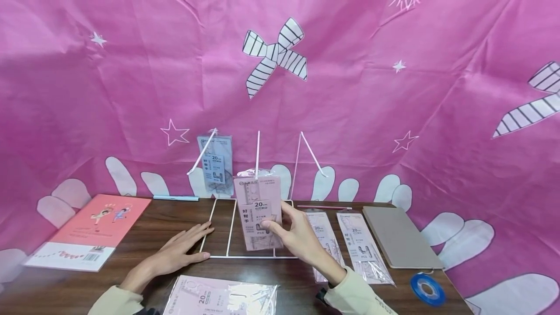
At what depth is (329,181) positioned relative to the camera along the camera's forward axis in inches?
25.78

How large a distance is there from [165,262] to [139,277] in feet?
0.17

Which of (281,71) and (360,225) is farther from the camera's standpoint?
(360,225)

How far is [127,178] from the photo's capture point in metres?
0.60

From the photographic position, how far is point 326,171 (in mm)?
623

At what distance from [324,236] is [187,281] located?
0.36 m

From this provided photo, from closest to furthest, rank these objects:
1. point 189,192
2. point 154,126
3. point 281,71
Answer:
point 281,71 < point 154,126 < point 189,192

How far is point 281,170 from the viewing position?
0.62m

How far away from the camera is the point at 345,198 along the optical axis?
703 millimetres

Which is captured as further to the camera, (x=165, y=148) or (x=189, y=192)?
(x=189, y=192)

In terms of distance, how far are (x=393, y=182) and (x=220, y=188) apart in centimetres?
55.8

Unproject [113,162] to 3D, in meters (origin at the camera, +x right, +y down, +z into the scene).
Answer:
(-0.453, 0.015, 0.564)

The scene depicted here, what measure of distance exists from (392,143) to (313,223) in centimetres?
34.2

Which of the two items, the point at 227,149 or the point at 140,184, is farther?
the point at 140,184

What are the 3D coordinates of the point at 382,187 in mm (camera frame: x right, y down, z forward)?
(366, 113, 688)

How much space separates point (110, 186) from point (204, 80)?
48.7cm

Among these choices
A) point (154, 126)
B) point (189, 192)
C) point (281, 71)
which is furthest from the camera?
point (189, 192)

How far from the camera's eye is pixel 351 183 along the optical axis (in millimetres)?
656

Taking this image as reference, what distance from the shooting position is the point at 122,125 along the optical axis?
0.49 m

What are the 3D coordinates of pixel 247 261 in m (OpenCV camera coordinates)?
(-0.069, 0.287, 0.502)

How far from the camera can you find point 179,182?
2.019ft

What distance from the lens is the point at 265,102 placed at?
48.0 centimetres

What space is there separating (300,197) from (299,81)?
1.353ft
